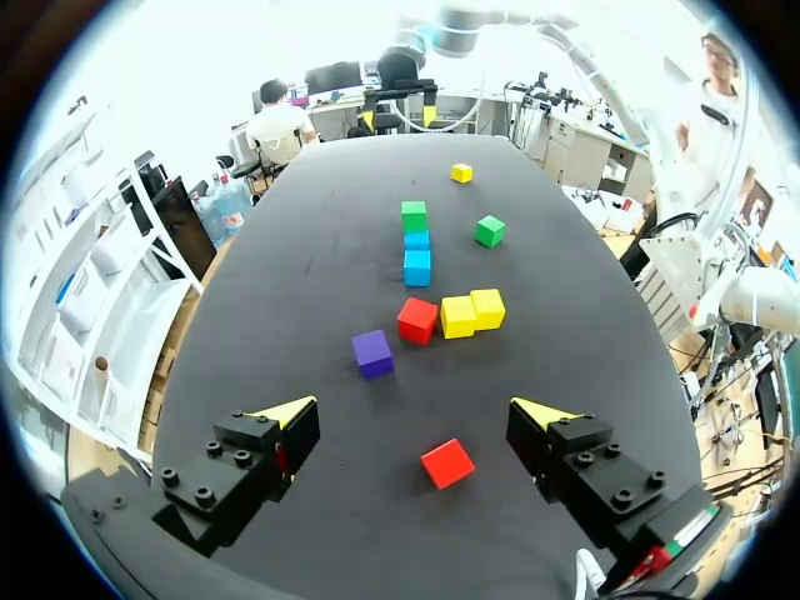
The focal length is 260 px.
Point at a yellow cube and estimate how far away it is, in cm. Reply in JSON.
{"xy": [456, 309], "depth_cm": 25.3}
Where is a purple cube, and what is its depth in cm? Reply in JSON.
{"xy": [370, 346], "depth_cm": 22.9}
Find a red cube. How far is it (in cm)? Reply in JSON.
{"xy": [418, 315], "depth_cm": 25.0}
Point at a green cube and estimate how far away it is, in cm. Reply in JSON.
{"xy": [490, 230], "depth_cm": 33.6}
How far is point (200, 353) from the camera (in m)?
0.253
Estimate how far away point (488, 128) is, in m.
2.418
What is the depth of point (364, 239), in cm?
37.4
